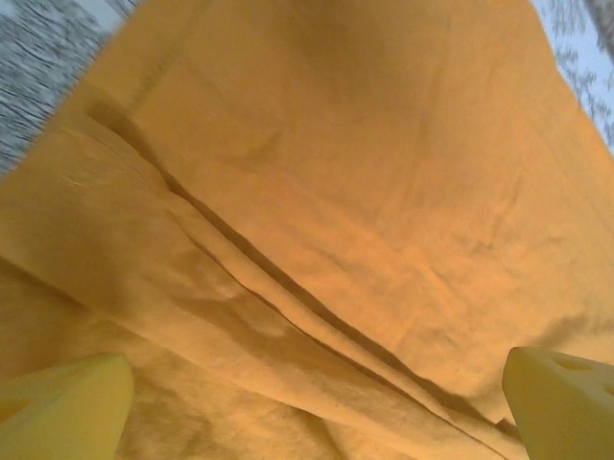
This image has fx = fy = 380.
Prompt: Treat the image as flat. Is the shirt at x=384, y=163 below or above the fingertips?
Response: above

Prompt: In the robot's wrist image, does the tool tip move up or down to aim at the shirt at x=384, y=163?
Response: up

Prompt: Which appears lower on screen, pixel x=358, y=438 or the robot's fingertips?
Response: pixel x=358, y=438

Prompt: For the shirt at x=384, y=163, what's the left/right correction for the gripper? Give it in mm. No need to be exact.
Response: right: 34

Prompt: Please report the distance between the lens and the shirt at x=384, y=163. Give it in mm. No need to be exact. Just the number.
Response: 184

